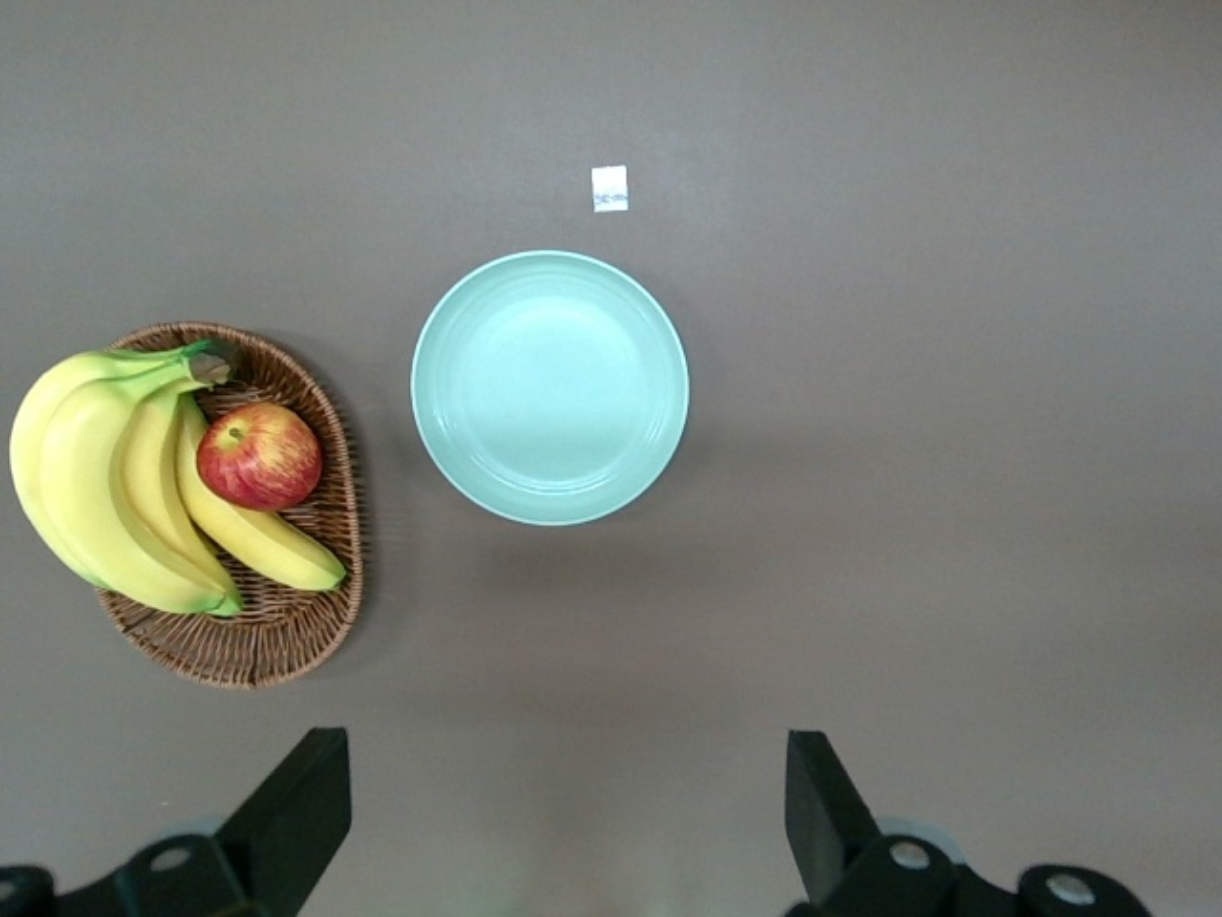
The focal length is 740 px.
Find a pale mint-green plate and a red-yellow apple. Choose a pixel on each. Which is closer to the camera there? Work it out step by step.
Pale mint-green plate: pixel (548, 367), depth ≈ 54.2 cm
Red-yellow apple: pixel (260, 453), depth ≈ 48.3 cm
Depths: 48.3 < 54.2
Closer: red-yellow apple
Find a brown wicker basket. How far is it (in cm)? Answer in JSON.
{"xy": [287, 631], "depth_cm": 58.0}
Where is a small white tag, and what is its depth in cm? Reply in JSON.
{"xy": [608, 180], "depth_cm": 51.7}
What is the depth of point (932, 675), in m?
0.606
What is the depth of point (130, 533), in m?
0.466
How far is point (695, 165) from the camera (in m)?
0.514
